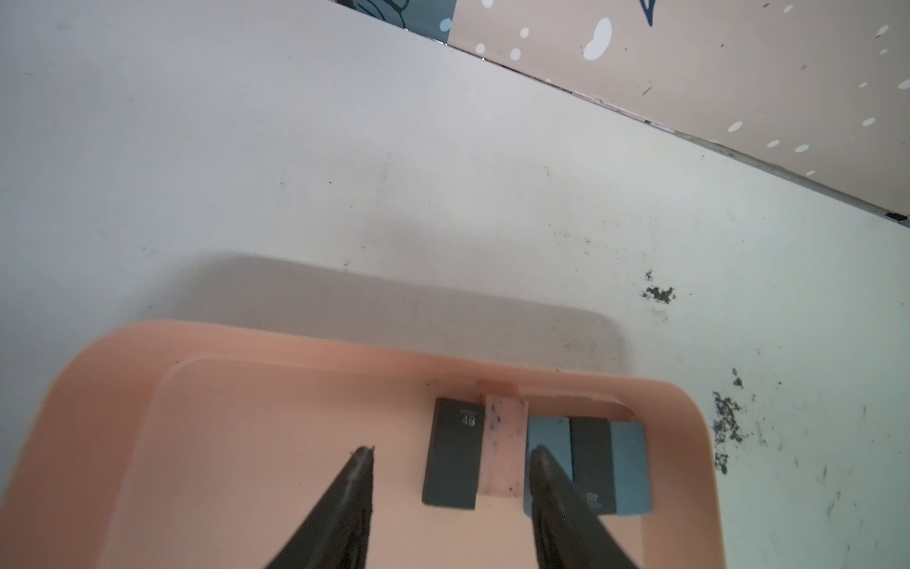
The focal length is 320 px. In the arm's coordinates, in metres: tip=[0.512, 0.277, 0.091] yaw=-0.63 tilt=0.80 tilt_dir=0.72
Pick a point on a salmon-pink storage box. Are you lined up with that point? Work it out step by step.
Salmon-pink storage box: pixel (98, 375)
Spot straight below the gripper: (422, 434)
Error right in the image ≈ -0.120 m
Error up in the image ≈ 0.023 m
Image right, in the arm's axes = (cos(yaw), sin(yaw)) = (cos(-0.63), sin(-0.63)) = (0.808, -0.589)
Image up, in the arm's axes = (-sin(yaw), cos(yaw)) = (0.589, 0.808)
Move = error right × image right + error up × image up = -0.120 × (0.808, -0.589) + 0.023 × (0.589, 0.808) = (-0.083, 0.089) m
Goal = tip + move = (0.512, 0.277) + (-0.083, 0.089) = (0.429, 0.366) m
Distance to move = √((-0.083)² + 0.089²) = 0.122 m
Lined up (within 0.02 m)? 0.122 ≥ 0.02, so no
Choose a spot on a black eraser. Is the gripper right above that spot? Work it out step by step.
Black eraser: pixel (451, 453)
Spot straight below the gripper: (422, 434)
Error right in the image ≈ 0.014 m
Error up in the image ≈ -0.007 m
Image right, in the arm's axes = (cos(yaw), sin(yaw)) = (cos(-0.63), sin(-0.63)) = (0.808, -0.589)
Image up, in the arm's axes = (-sin(yaw), cos(yaw)) = (0.589, 0.808)
Move = error right × image right + error up × image up = 0.014 × (0.808, -0.589) + (-0.007) × (0.589, 0.808) = (0.007, -0.014) m
Goal = tip + move = (0.512, 0.277) + (0.007, -0.014) = (0.519, 0.263) m
Distance to move = √(0.007² + (-0.014)²) = 0.016 m
Lined up (within 0.02 m)? 0.016 < 0.02, so yes
